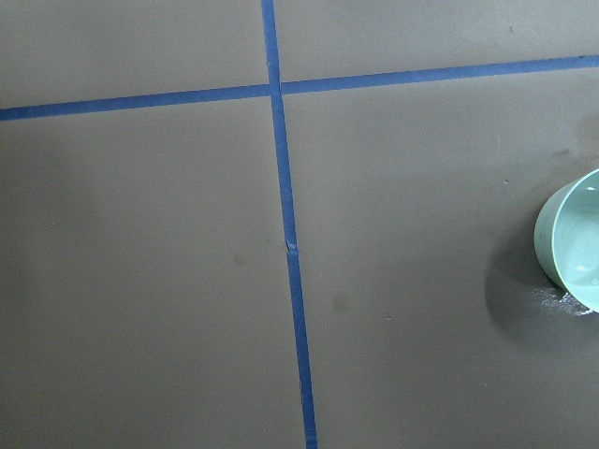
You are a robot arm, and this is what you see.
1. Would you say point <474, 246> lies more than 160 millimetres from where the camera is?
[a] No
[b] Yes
[b] Yes
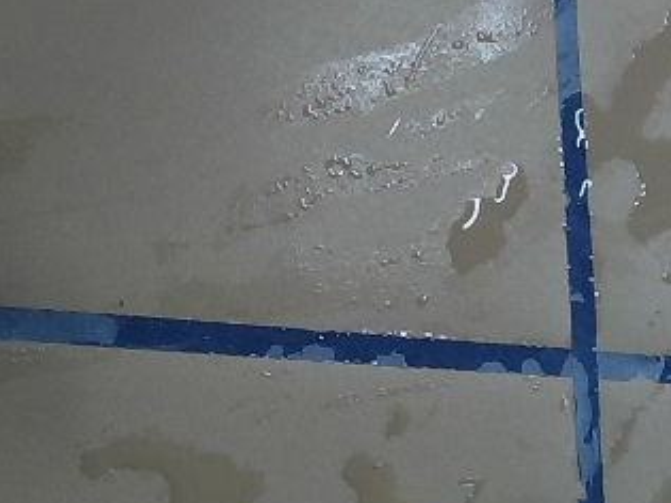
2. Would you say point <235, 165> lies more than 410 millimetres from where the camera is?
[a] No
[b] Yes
[a] No
